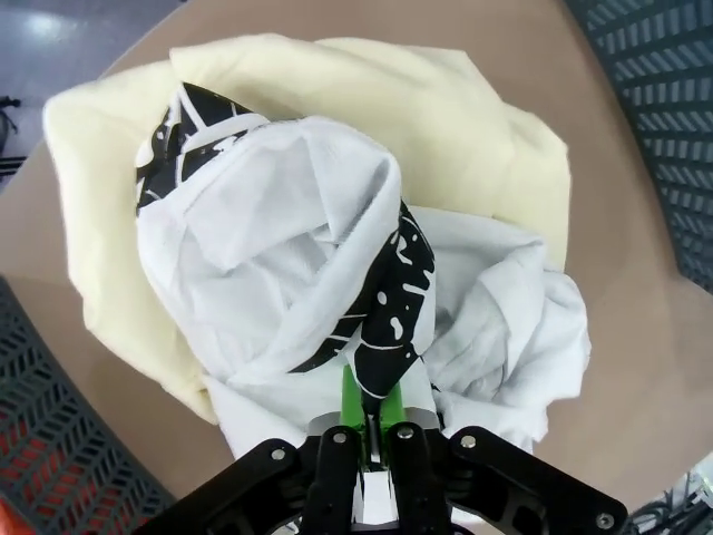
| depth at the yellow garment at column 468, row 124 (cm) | 14.2 |
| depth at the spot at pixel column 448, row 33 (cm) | 19.4 |
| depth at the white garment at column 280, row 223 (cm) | 12.4 |
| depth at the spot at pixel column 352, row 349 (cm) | 13.2 |
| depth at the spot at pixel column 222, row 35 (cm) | 19.5 |
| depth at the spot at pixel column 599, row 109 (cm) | 20.2 |
